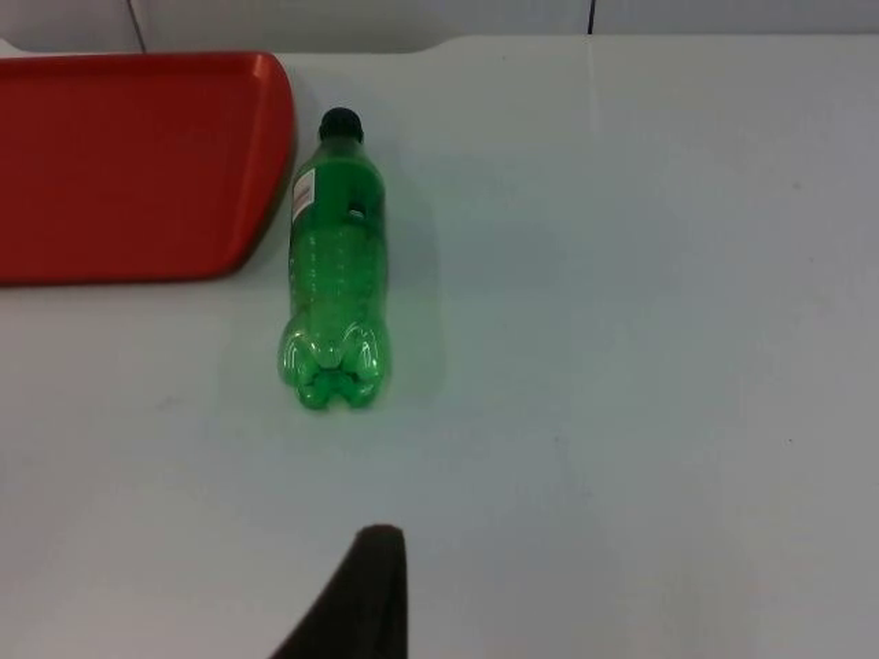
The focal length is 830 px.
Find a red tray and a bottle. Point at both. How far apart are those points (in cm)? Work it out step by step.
Red tray: at (142, 161), depth ≈ 62.5 cm
Bottle: at (334, 353), depth ≈ 44.8 cm
Offset in the image plane ≈ 21.7 cm
Depth offset = 62.5 - 44.8 = 17.7 cm
Straight-line distance = √(offset in the image plane² + depth offset²) = √(21.7² + 17.7²) = 28.0 cm
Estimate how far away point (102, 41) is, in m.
0.754
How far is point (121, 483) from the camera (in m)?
0.454
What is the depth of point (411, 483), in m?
0.448
